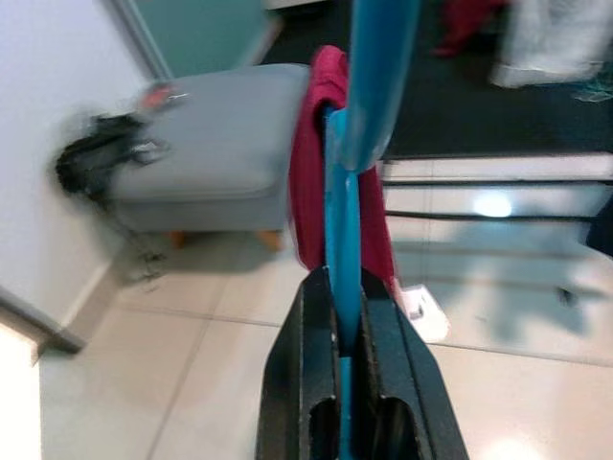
**From where this photo was taken, how far away is the point at (74,185)?
(A) 98.3 cm
(B) 183.9 cm
(C) 52.6 cm
(D) 28.1 cm**
(A)

**Let me know the depth of the point at (511,349).
(A) 82.8 cm
(B) 118.9 cm**
(A)

**Which sits closer to the camera, the point at (47,343) or the blue bar seen at (342,288), in this frame?
(A) the point at (47,343)
(B) the blue bar seen at (342,288)**
(B)

**What is the distance between the camera and the point at (135,182)?
(A) 90.8 cm
(B) 167.7 cm
(C) 309.7 cm**
(A)

**Say the depth of the point at (606,22).
(A) 179.7 cm
(B) 76.5 cm
(C) 49.9 cm
(D) 117.2 cm**
(C)

**Check which of the point at (34,150) and the point at (349,318) is farther from the camera.
(A) the point at (34,150)
(B) the point at (349,318)**
(A)

**What's the length of the vector from the blue bar seen at (342,288) to the point at (34,150)?
(A) 79.3 cm
(B) 156.3 cm
(C) 111.4 cm
(D) 219.4 cm**
(C)

